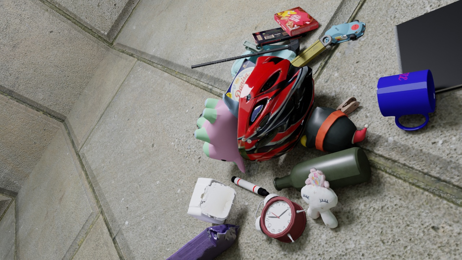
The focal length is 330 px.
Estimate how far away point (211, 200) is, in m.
0.804
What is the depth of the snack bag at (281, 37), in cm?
100.7
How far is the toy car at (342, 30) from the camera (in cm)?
87.6
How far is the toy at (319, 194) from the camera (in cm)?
66.3
